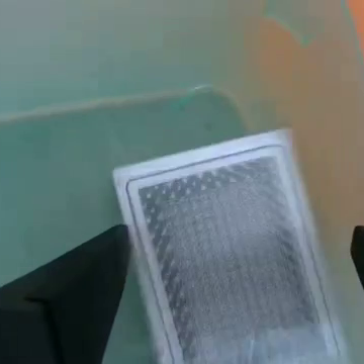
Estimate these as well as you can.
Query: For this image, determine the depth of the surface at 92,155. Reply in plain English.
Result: Looks like 0.15 m.
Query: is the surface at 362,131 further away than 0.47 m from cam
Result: No
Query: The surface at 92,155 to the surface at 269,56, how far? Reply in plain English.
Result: Straight line: 0.11 m.
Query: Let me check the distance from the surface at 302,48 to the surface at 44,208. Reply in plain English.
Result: That's roughly 0.17 m.
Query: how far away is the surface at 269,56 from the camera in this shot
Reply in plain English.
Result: Roughly 0.18 m.
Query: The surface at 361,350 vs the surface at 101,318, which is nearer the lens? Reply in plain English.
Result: The surface at 101,318 is nearer the lens.
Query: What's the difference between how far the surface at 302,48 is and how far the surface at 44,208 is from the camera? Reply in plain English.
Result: 0.05 m.
